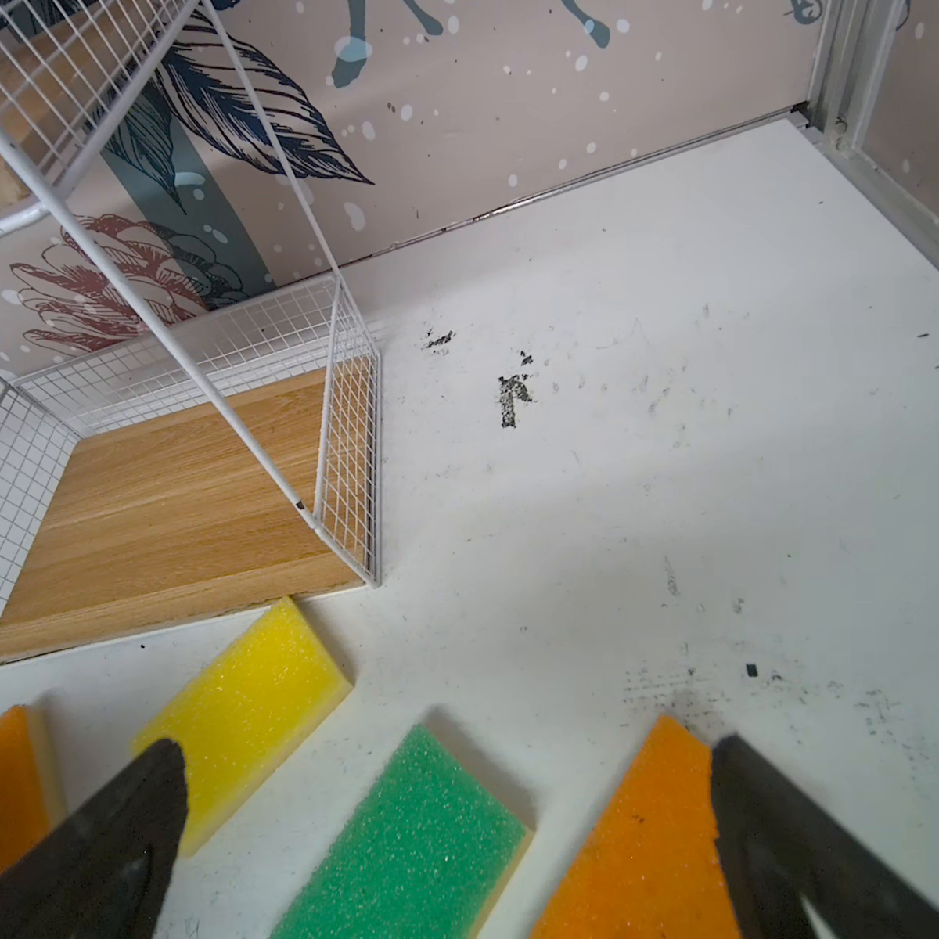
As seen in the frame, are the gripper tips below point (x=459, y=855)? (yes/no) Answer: no
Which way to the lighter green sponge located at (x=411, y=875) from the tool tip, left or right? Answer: left
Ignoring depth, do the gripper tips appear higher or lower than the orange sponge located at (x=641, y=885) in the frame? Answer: higher
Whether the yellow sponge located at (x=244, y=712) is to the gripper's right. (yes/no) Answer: no
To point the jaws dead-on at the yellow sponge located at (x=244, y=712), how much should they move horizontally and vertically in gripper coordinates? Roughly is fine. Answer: left by 4in and down by 6in
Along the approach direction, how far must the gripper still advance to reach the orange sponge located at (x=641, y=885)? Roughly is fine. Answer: 2in
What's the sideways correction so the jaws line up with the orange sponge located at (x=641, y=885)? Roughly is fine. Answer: right by 3in
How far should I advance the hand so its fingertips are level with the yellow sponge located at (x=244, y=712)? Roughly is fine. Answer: 6in
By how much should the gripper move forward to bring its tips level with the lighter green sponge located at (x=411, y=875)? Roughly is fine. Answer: 3in
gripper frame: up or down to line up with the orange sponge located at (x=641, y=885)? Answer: down
